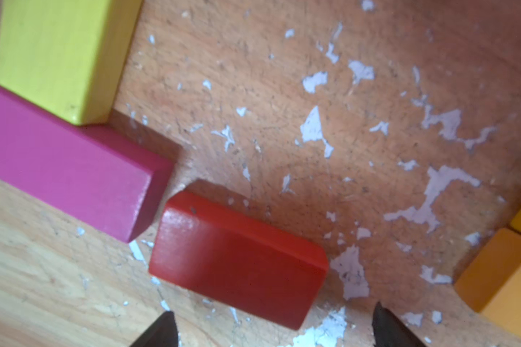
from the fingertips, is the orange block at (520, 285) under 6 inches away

yes

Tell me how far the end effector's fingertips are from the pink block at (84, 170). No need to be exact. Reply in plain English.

Approximately 3 inches.

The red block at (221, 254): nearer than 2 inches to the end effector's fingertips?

yes

